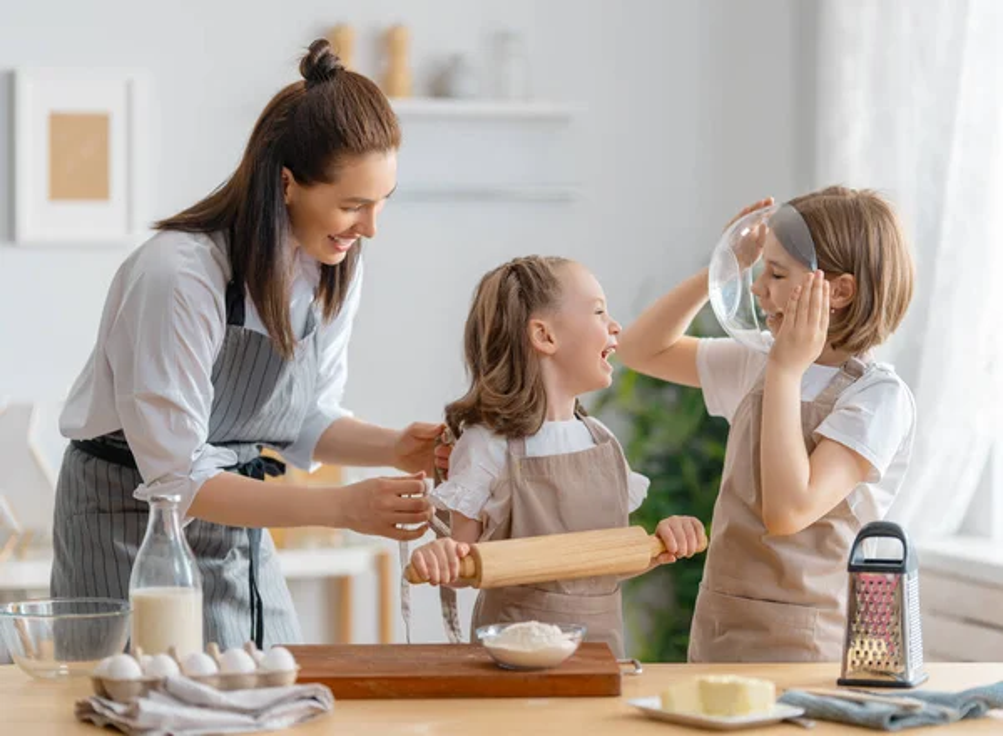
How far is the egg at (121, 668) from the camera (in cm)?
331.3
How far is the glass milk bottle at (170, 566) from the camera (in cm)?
342.3
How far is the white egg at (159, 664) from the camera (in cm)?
332.2
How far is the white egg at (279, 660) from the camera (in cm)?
335.7
